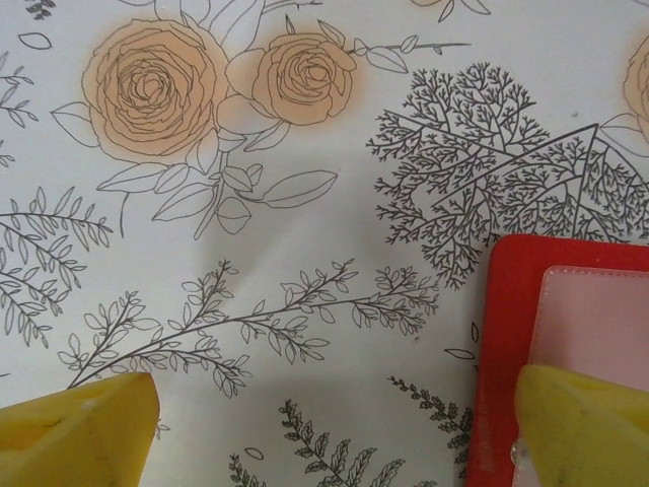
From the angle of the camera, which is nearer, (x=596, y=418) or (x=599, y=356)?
(x=596, y=418)

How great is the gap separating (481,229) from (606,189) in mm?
36

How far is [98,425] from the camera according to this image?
0.239 ft

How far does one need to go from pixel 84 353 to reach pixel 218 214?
0.051 metres

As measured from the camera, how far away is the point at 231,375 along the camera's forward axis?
104 mm

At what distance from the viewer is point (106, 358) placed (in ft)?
0.342

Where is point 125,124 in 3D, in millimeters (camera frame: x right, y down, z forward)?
(-55, -33, 107)

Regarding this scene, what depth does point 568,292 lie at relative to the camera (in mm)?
100

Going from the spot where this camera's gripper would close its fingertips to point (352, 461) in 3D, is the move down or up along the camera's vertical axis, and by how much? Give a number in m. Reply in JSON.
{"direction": "down", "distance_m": 0.022}

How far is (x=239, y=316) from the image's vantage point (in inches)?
4.11

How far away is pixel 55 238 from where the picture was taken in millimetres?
106

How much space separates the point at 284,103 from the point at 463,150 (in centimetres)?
5.0

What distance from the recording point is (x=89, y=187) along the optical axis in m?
0.106

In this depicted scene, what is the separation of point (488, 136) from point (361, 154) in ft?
0.113

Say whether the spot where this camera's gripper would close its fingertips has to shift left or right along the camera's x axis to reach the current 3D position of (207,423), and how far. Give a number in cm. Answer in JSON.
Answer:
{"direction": "left", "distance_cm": 3.3}

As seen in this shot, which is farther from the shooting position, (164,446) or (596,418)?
(164,446)

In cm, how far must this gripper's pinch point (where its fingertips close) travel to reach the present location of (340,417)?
1.4

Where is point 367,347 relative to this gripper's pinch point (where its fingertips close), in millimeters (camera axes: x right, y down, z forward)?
(9, -7, 10)

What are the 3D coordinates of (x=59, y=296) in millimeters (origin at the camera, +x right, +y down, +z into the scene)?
(-72, 14, 105)

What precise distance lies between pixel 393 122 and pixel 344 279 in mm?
44

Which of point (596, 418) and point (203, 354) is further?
point (203, 354)

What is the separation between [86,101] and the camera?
0.108 meters

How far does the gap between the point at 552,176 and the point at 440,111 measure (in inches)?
1.36

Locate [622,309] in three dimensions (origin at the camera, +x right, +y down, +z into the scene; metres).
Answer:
(0.075, 0.017, 0.100)

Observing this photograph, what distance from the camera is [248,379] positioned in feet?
0.340
